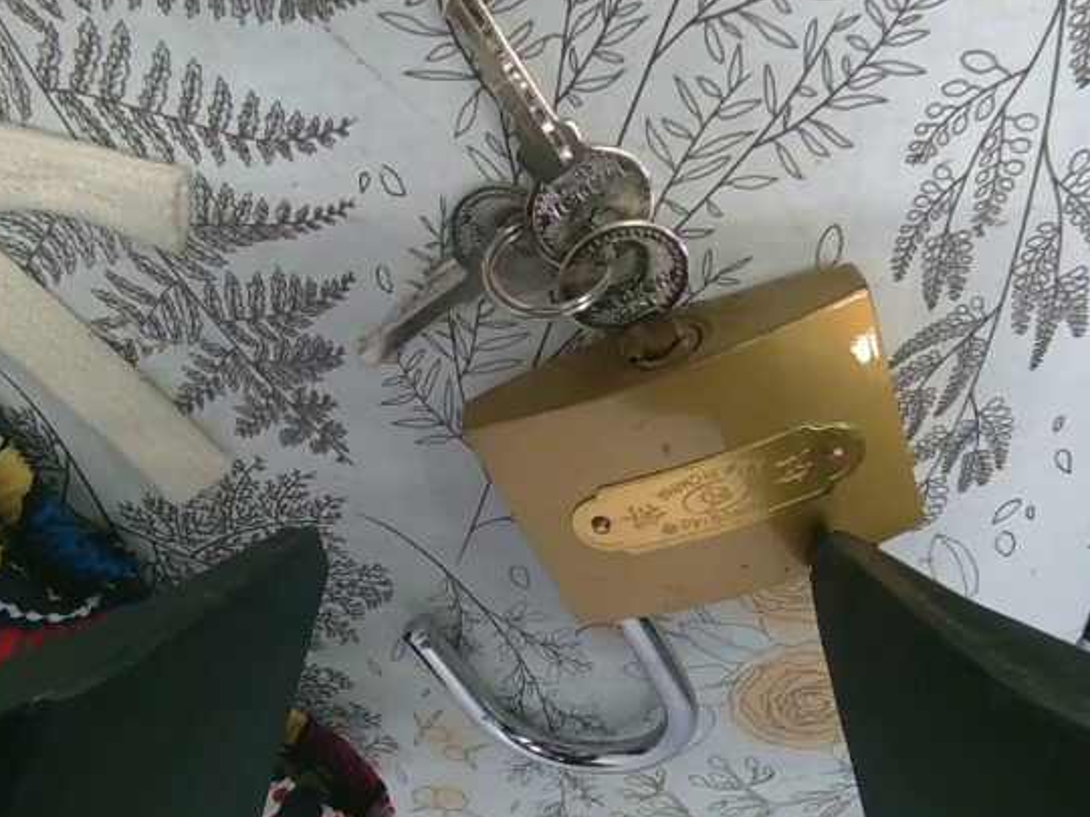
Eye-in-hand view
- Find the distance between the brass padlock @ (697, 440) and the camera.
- Estimated at 136 mm.
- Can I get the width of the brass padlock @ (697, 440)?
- 64 mm, roughly.
